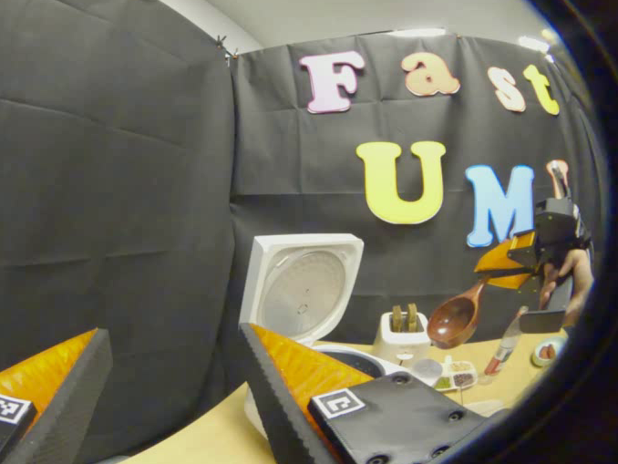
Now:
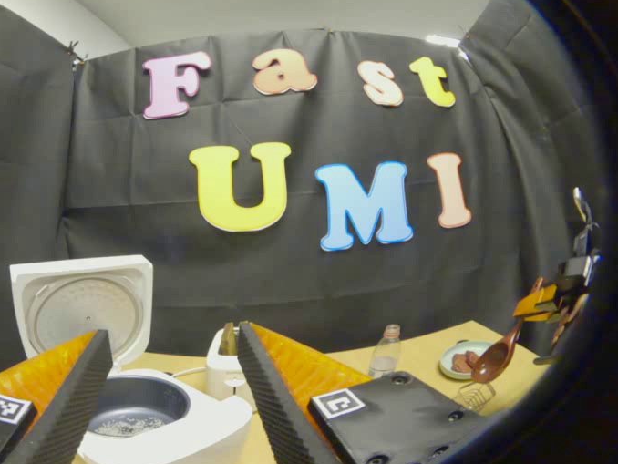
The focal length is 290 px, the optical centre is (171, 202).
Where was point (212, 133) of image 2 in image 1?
[375, 130]
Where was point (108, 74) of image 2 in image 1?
[264, 68]
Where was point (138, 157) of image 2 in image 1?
[306, 148]
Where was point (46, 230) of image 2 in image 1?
[219, 214]
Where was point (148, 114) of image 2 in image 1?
[312, 108]
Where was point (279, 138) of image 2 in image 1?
[433, 137]
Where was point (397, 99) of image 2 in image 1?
[522, 106]
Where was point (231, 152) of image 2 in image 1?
[395, 149]
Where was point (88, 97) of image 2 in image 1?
[249, 90]
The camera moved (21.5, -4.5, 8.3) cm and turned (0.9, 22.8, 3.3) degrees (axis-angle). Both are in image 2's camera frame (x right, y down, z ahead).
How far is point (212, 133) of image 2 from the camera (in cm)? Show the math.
Match in image 1: (375, 130)
Lens distortion: too large to triangulate
Estimated depth ≈ 105.6 cm
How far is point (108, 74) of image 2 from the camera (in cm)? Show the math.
Match in image 1: (264, 68)
Lens distortion: too large to triangulate
Estimated depth ≈ 131.1 cm
